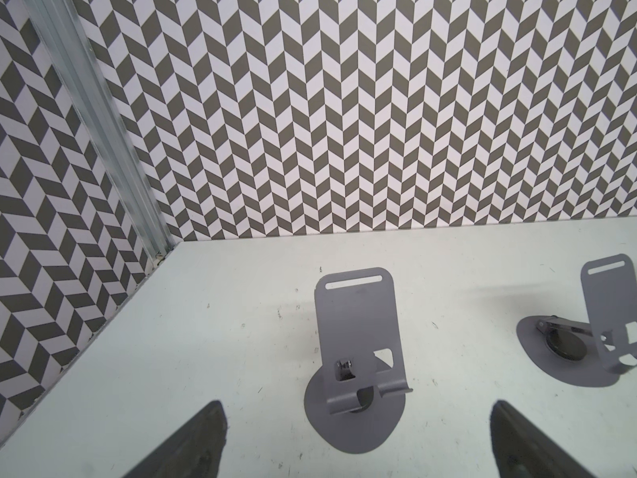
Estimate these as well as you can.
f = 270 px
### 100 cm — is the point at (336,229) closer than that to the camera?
yes

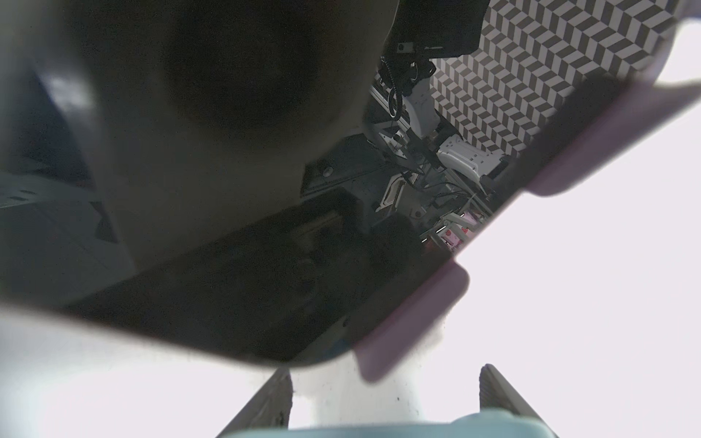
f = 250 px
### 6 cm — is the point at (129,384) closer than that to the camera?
no

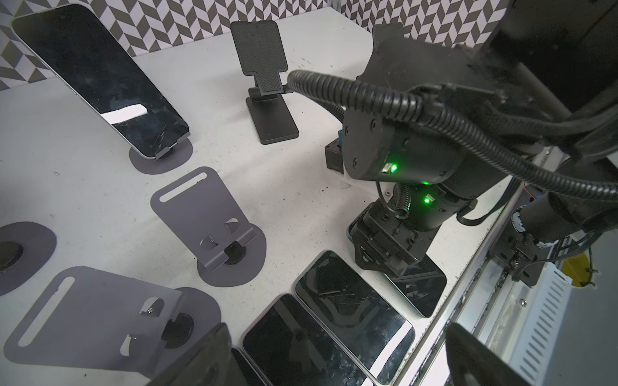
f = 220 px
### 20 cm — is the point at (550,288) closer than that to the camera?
no

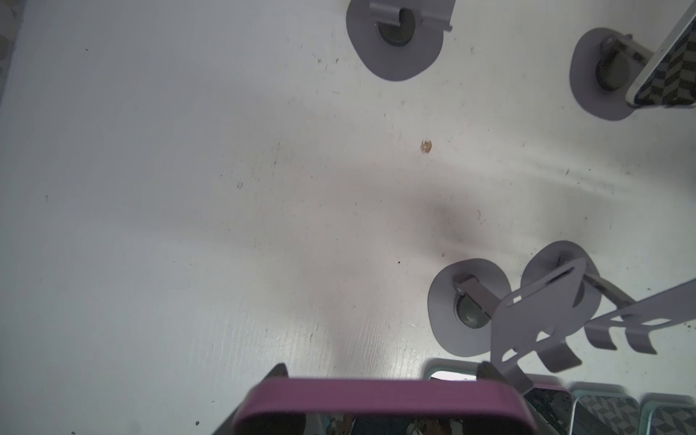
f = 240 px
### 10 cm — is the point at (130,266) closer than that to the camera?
no

